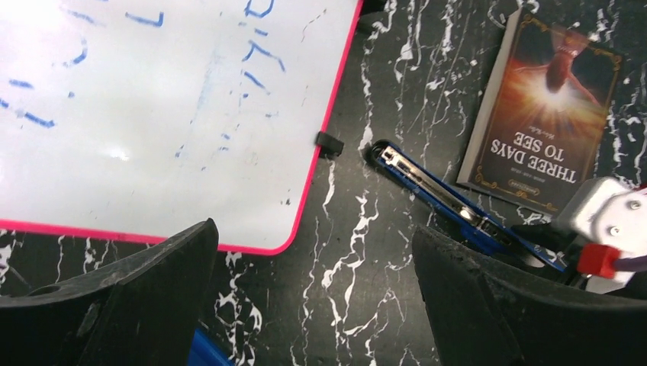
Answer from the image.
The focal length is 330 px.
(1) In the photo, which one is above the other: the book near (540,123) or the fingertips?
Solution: the book near (540,123)
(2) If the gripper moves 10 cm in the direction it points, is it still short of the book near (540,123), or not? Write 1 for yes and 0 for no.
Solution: 1
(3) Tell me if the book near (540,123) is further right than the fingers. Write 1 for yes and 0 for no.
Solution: 1
